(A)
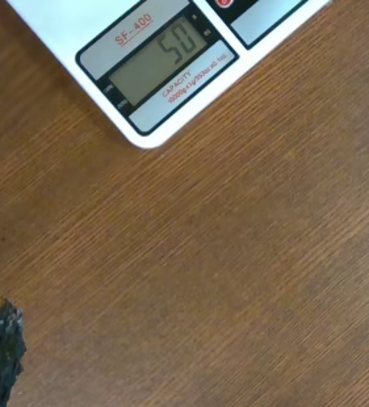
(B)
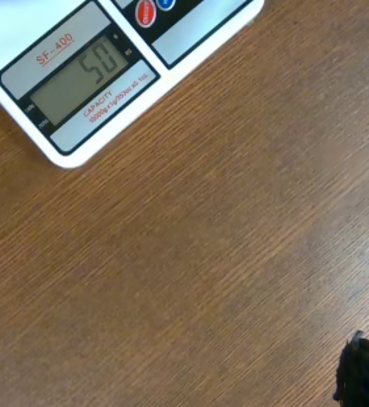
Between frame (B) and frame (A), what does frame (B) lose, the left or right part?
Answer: Left
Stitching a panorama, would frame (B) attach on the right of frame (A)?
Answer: Yes
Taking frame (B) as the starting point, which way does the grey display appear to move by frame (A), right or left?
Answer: Right
